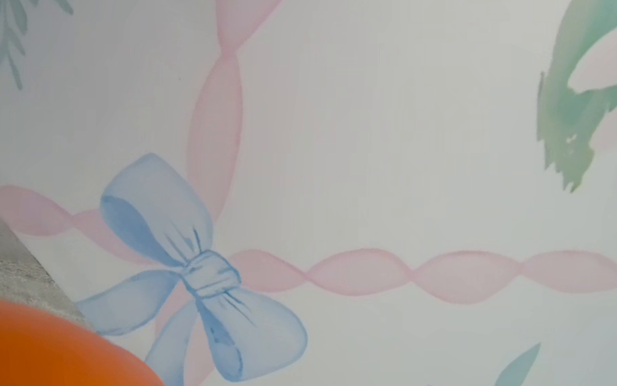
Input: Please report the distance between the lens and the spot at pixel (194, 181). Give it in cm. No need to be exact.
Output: It's about 23 centimeters away.
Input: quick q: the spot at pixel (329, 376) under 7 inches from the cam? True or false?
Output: false
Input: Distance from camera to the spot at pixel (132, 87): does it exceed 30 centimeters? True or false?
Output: false
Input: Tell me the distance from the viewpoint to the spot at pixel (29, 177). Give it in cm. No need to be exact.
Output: The camera is 23 centimeters from the spot at pixel (29, 177).
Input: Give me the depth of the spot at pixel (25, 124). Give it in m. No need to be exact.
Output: That's 0.22 meters.
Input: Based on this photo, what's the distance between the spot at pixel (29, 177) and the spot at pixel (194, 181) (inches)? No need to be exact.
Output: 3 inches
